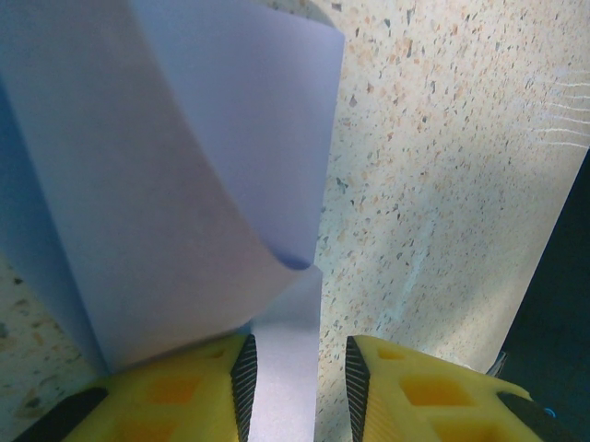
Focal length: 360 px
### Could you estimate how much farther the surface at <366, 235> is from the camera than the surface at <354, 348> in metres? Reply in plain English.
Estimated 0.038 m.

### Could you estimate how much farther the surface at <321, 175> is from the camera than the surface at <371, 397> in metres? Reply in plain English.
Estimated 0.024 m.

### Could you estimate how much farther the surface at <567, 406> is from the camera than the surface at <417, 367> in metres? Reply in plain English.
Estimated 0.507 m.

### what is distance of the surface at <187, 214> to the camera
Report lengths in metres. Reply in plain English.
Estimated at 0.069 m.

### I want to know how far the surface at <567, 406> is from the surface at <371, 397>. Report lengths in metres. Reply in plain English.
~0.715 m

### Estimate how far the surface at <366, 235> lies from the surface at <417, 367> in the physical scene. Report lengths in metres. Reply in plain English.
I'd say 0.057 m.

